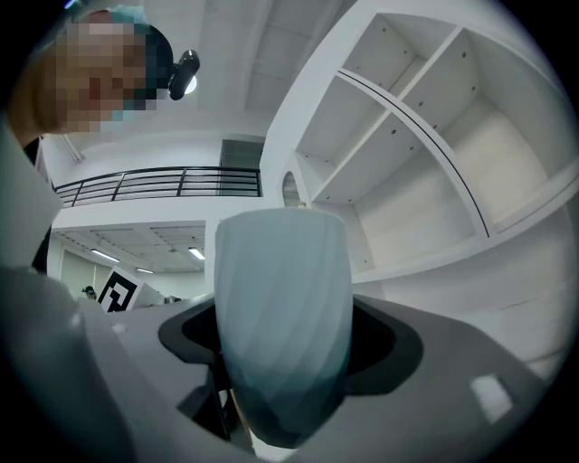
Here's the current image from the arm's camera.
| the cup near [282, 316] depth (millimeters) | 60 |
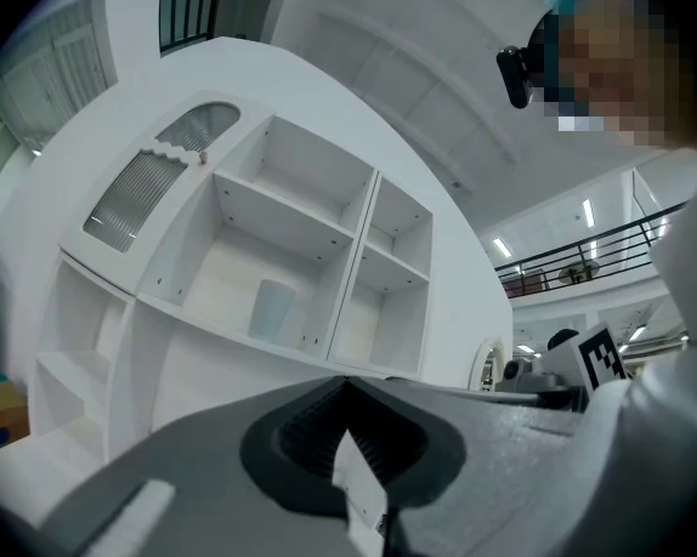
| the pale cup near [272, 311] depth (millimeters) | 350 |
